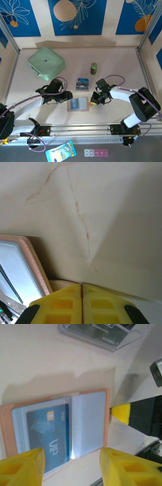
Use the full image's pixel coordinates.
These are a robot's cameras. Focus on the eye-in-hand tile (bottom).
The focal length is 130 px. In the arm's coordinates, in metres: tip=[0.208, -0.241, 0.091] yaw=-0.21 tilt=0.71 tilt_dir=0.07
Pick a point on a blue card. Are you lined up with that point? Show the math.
Blue card: pixel (49, 432)
Going straight down, the gripper lands at: (33, 425)
Error right in the image ≈ 0.017 m
Error up in the image ≈ -0.013 m
Image right, in the arm's axes = (cos(yaw), sin(yaw)) = (cos(-0.21), sin(-0.21)) = (0.978, -0.208)
Image up, in the arm's axes = (-sin(yaw), cos(yaw)) = (0.208, 0.978)
Move = error right × image right + error up × image up = 0.017 × (0.978, -0.208) + (-0.013) × (0.208, 0.978) = (0.014, -0.016) m
Goal = tip + move = (0.208, -0.241) + (0.014, -0.016) = (0.222, -0.257) m
Length of the move = √(0.014² + (-0.016)²) = 0.021 m
Lined up (within 0.02 m)? 0.021 ≥ 0.02, so no
